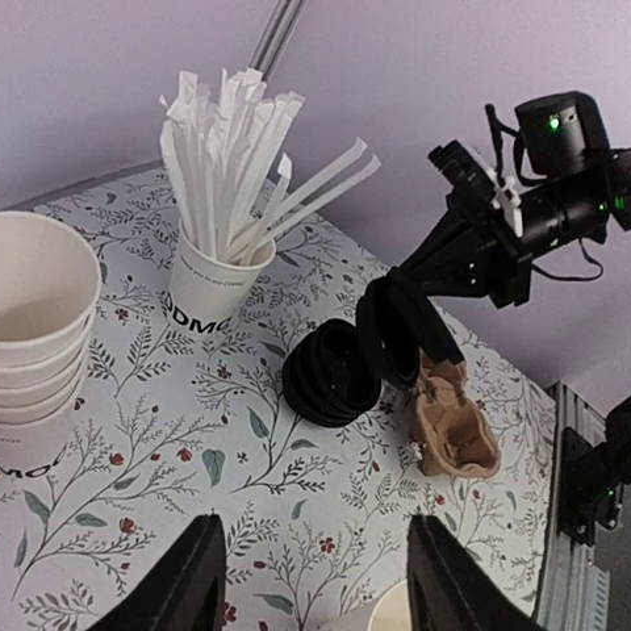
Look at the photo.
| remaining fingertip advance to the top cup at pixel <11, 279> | 131 mm. |
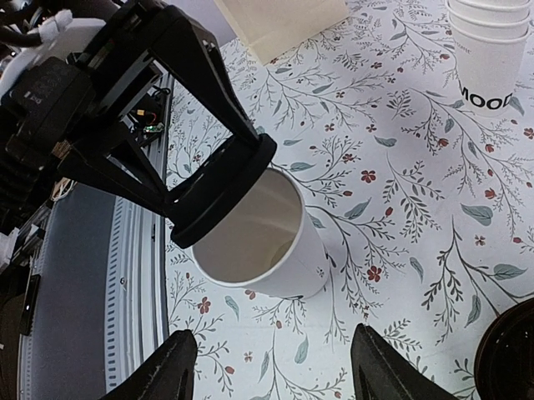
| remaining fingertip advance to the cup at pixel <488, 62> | 161 mm. |
